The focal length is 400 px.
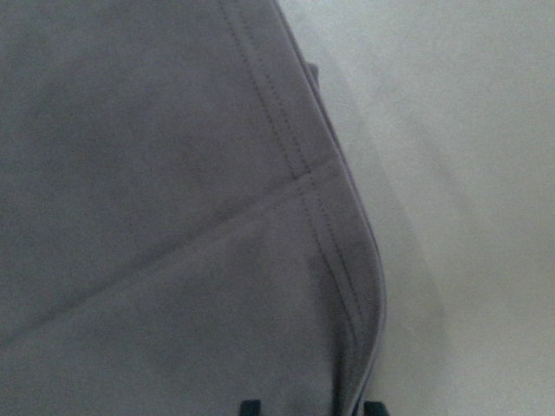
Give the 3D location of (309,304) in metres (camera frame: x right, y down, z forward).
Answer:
(0.013, 0.041, 0.166)

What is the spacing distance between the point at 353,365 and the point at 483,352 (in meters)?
0.054

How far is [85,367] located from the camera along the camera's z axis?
0.574 ft

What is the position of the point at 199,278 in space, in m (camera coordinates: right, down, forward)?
(-0.034, 0.031, 0.171)

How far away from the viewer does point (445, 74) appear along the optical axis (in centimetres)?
16.9

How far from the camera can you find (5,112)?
0.182 meters

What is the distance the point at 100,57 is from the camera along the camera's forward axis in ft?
0.593

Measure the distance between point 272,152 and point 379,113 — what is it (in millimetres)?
48

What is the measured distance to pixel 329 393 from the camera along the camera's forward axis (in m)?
0.163

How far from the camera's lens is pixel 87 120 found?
180mm

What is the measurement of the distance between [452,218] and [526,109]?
0.055 metres

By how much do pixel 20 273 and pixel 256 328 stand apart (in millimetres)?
110

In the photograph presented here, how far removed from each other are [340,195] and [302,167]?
0.020 metres

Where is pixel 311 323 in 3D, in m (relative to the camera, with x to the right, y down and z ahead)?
(0.014, 0.048, 0.166)

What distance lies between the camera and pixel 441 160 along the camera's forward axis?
16.8 cm

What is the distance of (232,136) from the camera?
6.81 inches

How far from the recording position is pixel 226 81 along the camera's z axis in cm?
17.4

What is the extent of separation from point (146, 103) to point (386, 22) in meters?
0.110
